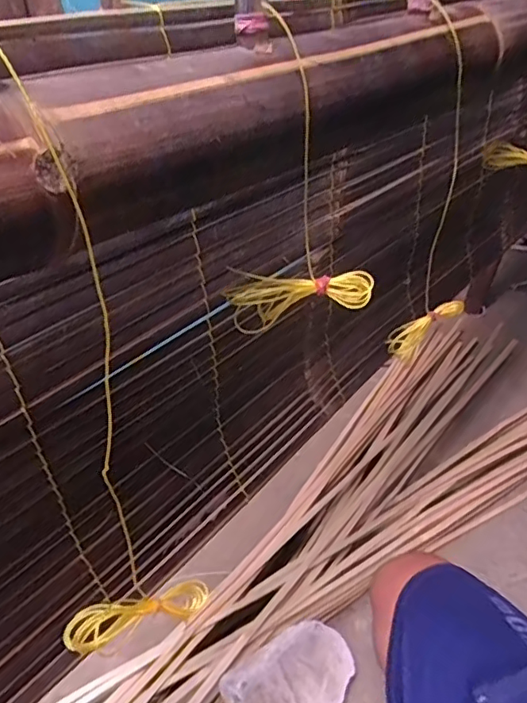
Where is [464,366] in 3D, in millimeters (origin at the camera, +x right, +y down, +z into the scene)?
(543, 40, 1494)

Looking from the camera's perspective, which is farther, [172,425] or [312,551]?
[312,551]

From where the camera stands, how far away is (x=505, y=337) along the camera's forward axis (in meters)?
1.59

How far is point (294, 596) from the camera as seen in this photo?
91.4cm

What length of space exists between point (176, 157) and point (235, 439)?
1.067ft

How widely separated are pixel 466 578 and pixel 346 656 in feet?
0.94

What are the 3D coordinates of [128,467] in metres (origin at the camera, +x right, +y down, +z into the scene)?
(-0.103, 0.089, 0.422)

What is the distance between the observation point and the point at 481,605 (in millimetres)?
627

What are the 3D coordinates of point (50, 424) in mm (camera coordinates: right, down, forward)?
(-132, 46, 344)

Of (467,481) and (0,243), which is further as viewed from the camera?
(467,481)

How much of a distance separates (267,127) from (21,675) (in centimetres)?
40.0

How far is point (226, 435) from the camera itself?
0.51 metres

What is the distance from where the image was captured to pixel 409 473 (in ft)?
4.03

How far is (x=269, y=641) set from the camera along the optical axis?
2.808ft

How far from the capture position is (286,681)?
0.79 metres

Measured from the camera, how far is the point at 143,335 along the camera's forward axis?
1.268 feet

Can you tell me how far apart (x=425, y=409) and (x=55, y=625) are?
1.13m

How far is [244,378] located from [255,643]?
1.779 ft

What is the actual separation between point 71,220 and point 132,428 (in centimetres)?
22.8

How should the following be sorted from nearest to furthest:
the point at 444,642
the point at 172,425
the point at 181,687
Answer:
the point at 172,425 < the point at 444,642 < the point at 181,687

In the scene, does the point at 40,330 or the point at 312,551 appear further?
the point at 312,551

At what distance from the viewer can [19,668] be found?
1.284ft

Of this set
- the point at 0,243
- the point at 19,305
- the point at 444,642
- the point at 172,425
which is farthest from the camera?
the point at 444,642
